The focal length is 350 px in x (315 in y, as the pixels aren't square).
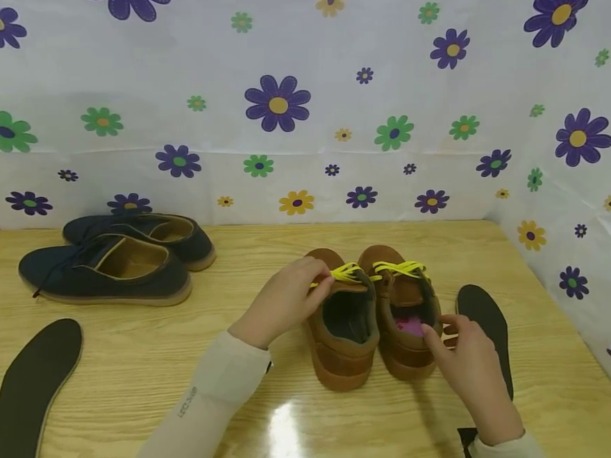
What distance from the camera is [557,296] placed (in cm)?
59.9

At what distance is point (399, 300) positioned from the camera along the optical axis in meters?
0.517

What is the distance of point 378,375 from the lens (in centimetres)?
50.5

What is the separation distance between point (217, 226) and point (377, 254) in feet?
1.046

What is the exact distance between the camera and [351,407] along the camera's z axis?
1.554 feet

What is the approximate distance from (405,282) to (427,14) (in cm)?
42.8

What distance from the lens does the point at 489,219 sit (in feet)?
2.546

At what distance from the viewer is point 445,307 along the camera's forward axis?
1.968 ft

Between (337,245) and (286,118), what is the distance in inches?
11.23

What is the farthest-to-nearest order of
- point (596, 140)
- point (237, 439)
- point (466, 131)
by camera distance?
point (466, 131), point (596, 140), point (237, 439)

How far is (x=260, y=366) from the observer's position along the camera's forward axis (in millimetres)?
365

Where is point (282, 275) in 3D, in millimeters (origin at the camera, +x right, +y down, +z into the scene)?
(-26, 59, 409)

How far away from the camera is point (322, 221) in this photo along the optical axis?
73.8 cm

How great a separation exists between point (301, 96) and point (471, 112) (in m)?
0.299

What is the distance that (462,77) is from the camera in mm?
548

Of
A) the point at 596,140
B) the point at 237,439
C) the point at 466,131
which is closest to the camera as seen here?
the point at 237,439

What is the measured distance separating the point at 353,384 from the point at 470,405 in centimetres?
16.5

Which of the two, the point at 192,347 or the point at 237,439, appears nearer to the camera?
the point at 237,439

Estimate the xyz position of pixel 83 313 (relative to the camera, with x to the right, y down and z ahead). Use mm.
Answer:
(-332, 141, 555)

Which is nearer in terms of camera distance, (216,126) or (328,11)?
(328,11)

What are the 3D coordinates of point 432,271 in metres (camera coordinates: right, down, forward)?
(0.242, 0.089, 0.662)

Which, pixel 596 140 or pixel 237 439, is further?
pixel 596 140

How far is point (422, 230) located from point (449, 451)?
0.443 m
